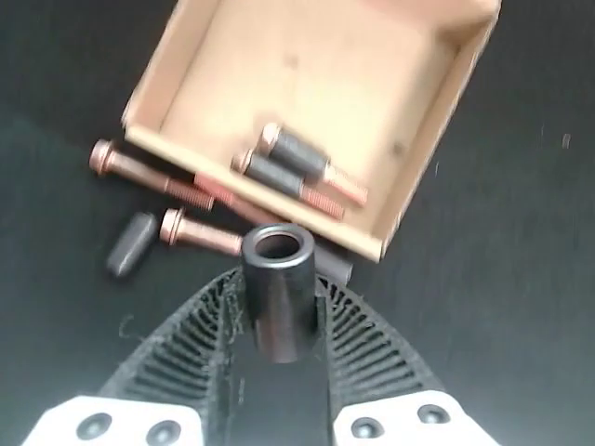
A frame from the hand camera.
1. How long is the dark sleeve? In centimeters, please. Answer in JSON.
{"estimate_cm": 4.1}
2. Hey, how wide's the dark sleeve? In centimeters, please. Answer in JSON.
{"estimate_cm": 1.9}
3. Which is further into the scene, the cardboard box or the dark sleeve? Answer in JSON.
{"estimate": "cardboard box"}
